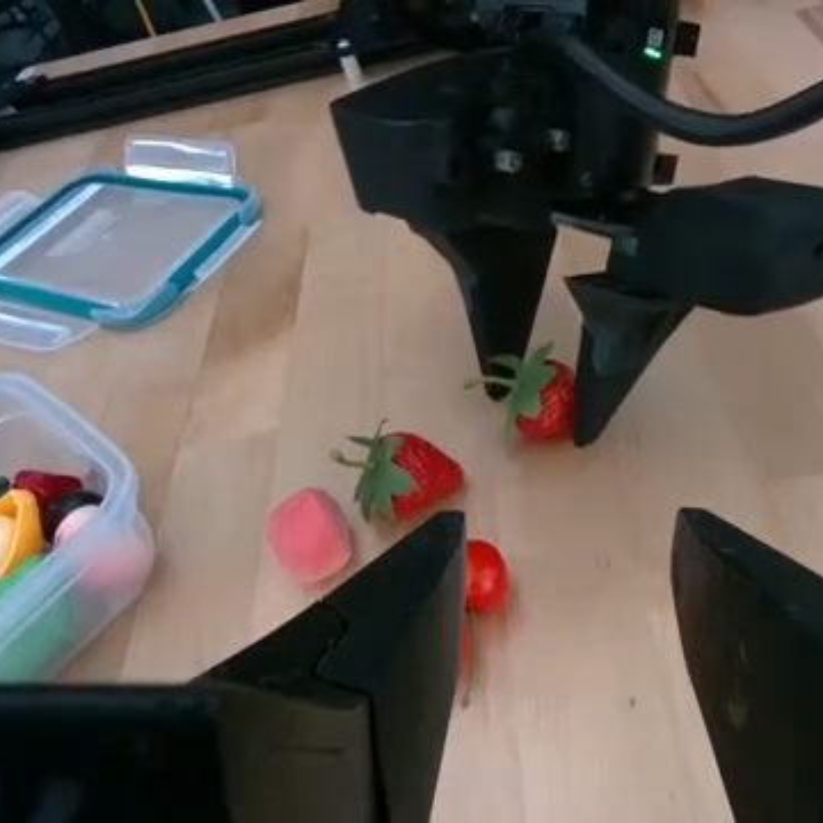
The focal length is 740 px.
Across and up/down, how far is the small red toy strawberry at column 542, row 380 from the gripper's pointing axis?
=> Move the gripper 0.3 cm to the right and 2.8 cm down.
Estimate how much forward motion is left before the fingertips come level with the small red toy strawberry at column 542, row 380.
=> 17.8 cm ahead.
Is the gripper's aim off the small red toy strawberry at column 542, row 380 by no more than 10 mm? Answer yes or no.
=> No.
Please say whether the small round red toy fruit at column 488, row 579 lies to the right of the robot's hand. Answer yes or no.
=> No.
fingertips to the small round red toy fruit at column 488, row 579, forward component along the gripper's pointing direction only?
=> About 11.1 cm, forward only.
